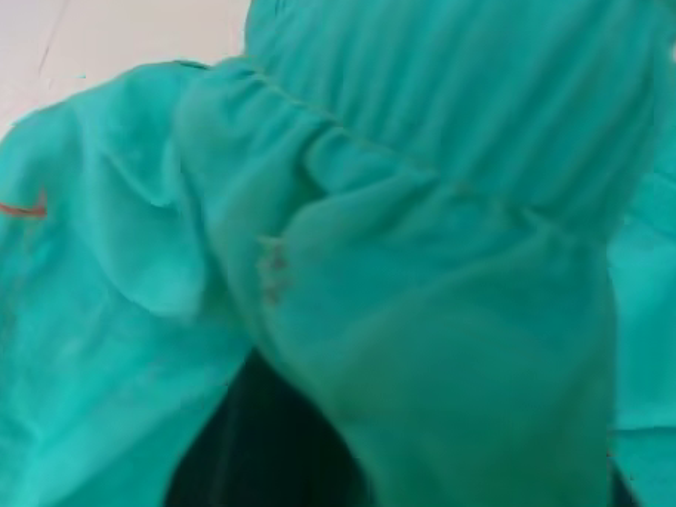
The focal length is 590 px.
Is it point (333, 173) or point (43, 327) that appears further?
point (43, 327)

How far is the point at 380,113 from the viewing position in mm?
71

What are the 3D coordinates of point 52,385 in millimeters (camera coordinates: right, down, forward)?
(-45, 21, 90)

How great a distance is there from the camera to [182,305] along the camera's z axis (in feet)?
0.27

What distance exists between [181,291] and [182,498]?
31 mm

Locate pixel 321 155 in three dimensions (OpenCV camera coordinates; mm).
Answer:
(-2, -11, 68)

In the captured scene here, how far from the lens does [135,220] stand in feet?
0.28

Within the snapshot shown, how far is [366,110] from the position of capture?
0.07m

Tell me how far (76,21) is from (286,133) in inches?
14.40

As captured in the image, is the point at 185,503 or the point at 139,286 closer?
the point at 185,503

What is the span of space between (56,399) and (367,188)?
0.200ft

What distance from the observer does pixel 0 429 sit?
0.296 ft

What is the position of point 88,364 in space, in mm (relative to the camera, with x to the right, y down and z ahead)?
(-39, 17, 89)

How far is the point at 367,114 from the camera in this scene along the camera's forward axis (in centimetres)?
7.2

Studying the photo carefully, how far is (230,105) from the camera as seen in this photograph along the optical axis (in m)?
0.08

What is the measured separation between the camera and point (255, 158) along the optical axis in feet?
0.23

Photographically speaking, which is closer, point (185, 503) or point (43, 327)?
point (185, 503)

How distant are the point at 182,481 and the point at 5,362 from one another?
48 millimetres

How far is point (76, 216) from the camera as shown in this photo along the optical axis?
89mm

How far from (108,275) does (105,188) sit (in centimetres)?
1.3

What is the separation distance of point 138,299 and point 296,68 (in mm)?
40
